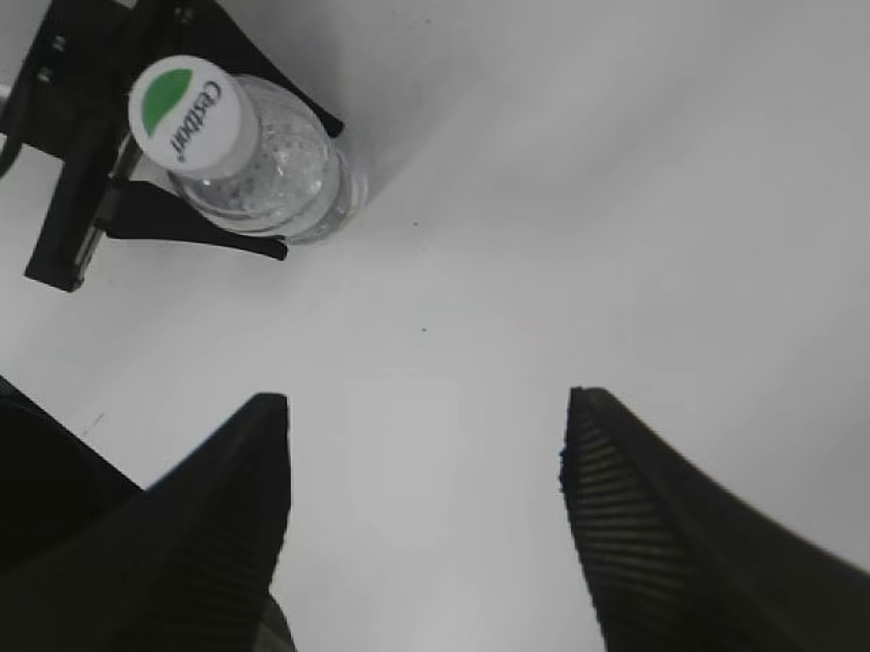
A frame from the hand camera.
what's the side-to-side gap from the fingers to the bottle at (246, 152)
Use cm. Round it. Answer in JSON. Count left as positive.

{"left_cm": 5}

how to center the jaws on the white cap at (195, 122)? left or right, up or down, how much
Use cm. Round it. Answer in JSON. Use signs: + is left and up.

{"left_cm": 6, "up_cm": 4}

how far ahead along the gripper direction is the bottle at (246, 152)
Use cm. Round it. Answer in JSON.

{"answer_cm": 10}

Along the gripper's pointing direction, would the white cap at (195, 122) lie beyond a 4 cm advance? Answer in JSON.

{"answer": true}

